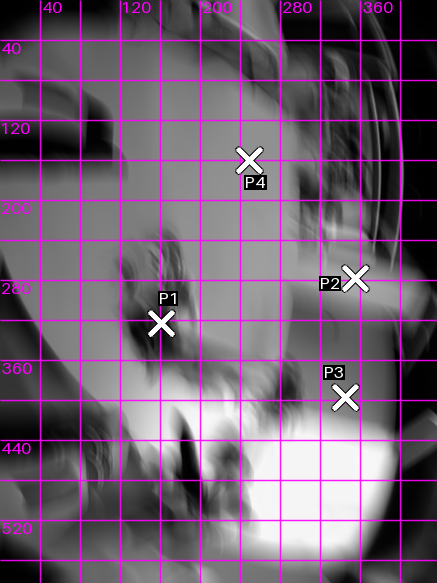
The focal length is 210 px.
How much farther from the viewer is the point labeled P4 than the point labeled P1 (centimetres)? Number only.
14.3

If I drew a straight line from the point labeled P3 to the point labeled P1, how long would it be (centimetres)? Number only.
292.8

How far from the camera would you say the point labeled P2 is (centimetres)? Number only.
246.6

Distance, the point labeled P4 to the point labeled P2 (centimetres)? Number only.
270.7

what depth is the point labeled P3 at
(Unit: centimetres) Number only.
217.3

